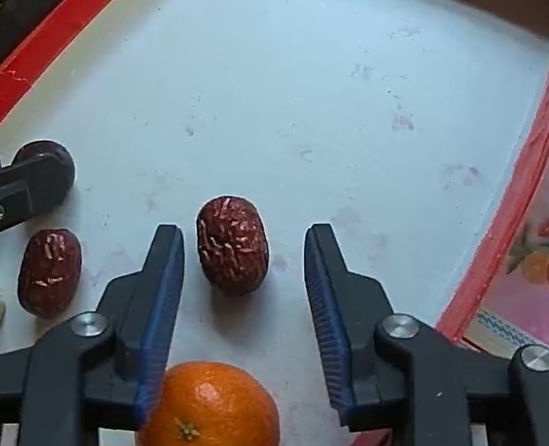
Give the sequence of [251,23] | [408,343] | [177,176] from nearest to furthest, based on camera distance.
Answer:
[408,343] → [177,176] → [251,23]

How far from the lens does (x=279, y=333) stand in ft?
0.442

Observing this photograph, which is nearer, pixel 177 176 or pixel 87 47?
pixel 177 176

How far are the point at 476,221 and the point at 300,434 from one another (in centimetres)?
8.0

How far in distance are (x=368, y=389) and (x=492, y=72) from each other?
0.412 feet

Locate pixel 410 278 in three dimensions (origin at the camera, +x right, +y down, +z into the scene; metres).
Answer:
(0.039, 0.017, 0.132)

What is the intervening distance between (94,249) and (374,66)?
0.122 m

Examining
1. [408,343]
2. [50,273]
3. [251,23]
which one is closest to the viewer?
[408,343]

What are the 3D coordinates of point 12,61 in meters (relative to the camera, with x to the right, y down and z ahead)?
(-0.120, -0.069, 0.178)

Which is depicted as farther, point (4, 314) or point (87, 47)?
point (87, 47)

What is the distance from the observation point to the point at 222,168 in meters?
0.161

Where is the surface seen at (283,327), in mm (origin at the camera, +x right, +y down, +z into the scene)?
(3, 31, 135)

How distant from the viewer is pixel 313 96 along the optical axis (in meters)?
0.163

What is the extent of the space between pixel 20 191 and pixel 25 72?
84mm

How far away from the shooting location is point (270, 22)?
0.600 ft

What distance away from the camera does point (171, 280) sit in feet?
0.339

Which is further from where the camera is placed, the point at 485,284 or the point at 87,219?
the point at 87,219

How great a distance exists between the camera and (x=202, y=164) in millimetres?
163

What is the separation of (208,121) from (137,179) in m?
0.035

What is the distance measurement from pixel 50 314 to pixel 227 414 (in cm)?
7.7

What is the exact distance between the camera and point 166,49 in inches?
7.51

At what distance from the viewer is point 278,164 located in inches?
6.16

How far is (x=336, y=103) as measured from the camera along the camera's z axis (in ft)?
0.526
